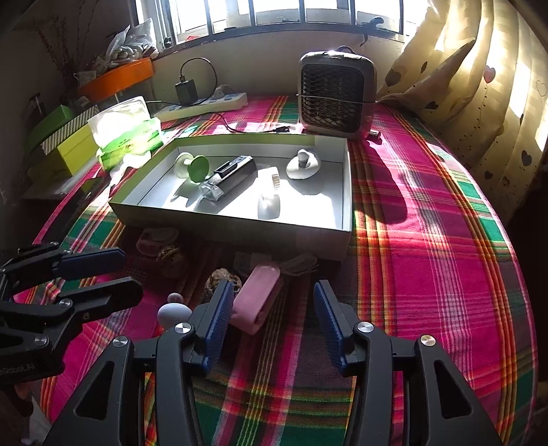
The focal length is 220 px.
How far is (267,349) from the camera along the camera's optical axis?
0.404 ft

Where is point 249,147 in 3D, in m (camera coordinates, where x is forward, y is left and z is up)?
(0.271, 0.032, 0.098)

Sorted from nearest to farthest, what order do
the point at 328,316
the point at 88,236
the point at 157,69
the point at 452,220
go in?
the point at 328,316
the point at 452,220
the point at 88,236
the point at 157,69

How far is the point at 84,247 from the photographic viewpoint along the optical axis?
0.657 ft

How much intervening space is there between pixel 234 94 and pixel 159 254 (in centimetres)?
48.3

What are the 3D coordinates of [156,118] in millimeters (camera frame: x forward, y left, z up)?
(354, 232, 208)

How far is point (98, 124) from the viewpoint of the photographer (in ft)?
0.910

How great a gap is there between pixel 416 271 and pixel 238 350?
0.149 metres

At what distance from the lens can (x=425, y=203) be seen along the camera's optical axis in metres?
0.201

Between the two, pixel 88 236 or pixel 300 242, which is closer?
pixel 300 242

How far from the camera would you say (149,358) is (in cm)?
5.9

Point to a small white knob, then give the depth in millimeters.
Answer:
(172, 312), 121 millimeters

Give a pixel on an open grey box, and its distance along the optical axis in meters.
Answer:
[238,234], 0.165 meters

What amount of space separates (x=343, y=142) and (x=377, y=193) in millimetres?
71

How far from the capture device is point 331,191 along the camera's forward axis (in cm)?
21.8

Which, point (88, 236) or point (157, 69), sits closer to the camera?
point (88, 236)

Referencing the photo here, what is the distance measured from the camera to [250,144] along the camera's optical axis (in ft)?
0.877

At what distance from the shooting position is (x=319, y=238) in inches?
5.78

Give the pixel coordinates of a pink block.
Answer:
(259, 298)

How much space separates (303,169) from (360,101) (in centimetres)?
13.9
